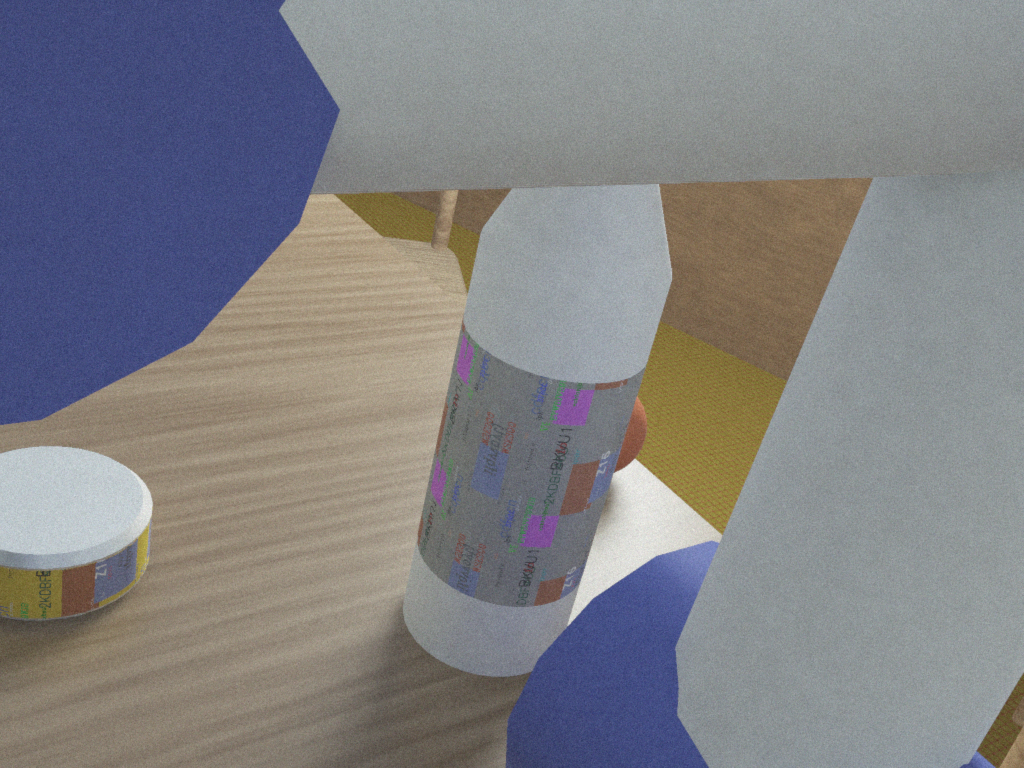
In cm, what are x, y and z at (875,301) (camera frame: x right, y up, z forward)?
(7.9, 1.8, 25.1)

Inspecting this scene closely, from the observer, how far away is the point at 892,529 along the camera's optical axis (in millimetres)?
254

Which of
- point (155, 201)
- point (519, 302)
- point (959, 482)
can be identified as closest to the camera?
point (155, 201)

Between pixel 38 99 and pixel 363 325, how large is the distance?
62.2 cm

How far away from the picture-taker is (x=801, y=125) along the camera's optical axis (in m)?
0.188

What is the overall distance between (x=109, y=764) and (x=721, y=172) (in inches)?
13.27

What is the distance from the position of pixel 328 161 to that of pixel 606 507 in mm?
477

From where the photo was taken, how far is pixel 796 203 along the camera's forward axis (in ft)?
8.874

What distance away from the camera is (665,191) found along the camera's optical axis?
113.84 inches

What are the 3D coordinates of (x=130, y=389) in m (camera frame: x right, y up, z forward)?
(-0.212, -0.003, 0.638)

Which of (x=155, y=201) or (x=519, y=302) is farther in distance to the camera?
(x=519, y=302)

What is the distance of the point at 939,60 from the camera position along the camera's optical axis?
0.185m

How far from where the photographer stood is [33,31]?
0.449 feet

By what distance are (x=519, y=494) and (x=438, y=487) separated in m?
0.042

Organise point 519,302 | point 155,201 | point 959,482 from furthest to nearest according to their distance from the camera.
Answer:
point 519,302 > point 959,482 > point 155,201

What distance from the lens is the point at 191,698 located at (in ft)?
1.497

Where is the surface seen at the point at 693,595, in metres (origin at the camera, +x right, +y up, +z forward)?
(0.053, -0.061, 0.333)

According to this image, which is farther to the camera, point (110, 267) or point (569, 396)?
point (569, 396)

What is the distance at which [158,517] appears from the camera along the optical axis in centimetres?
54.8

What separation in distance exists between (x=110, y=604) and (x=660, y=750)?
281 millimetres

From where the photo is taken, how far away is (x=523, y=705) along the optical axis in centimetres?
34.1

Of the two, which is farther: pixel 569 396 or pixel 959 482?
pixel 569 396

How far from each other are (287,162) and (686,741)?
204 mm
